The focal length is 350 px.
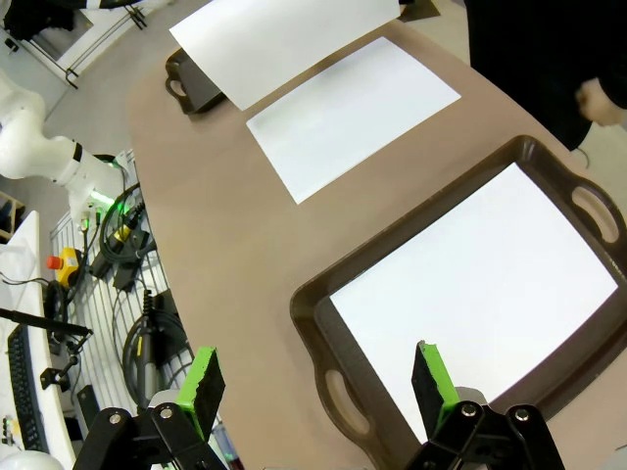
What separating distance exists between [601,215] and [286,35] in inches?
18.06

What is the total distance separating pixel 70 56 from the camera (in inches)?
124.96

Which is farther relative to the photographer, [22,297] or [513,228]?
[22,297]

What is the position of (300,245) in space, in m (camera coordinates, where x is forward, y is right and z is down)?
(0.479, -0.020, 0.000)

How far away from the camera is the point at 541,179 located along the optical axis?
0.388 metres

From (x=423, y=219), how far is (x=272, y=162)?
0.842ft

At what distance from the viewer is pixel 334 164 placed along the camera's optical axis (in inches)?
19.88

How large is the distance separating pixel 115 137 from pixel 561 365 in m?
2.980

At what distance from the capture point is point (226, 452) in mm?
535

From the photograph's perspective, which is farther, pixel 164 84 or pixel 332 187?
pixel 164 84

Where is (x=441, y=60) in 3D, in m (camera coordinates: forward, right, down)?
(0.510, 0.210, -0.309)

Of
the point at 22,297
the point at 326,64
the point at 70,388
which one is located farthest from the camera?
the point at 22,297

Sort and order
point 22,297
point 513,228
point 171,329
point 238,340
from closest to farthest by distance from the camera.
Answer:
point 513,228 < point 238,340 < point 171,329 < point 22,297

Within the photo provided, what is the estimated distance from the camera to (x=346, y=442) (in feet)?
1.218

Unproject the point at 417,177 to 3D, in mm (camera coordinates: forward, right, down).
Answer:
(454, 137, -90)

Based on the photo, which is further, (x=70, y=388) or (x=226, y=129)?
(x=70, y=388)

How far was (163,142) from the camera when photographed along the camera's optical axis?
66.6cm

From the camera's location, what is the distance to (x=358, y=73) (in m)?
0.555

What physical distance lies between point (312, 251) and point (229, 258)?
0.420 ft

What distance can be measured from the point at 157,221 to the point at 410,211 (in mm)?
435

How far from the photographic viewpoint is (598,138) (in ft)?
3.909

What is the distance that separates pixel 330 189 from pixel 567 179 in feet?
1.063

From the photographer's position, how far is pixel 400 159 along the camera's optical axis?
472 mm
